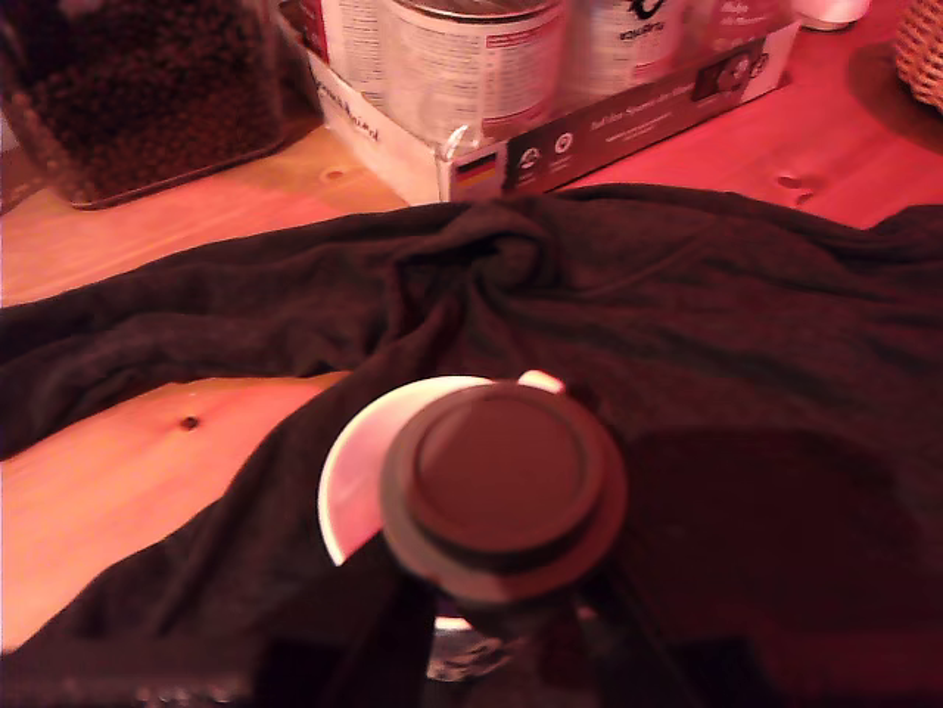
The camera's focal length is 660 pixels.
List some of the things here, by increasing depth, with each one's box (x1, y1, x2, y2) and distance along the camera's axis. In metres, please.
1. white object: [317, 372, 564, 565]; 0.208 m
2. black cloth garment: [0, 186, 943, 705]; 0.321 m
3. metal can: [382, 0, 566, 156]; 0.325 m
4. coffee bean container: [0, 0, 283, 208]; 0.352 m
5. metal can: [561, 0, 685, 102]; 0.370 m
6. metal can: [302, 0, 385, 106]; 0.374 m
7. cardboard tray: [306, 22, 799, 205]; 0.389 m

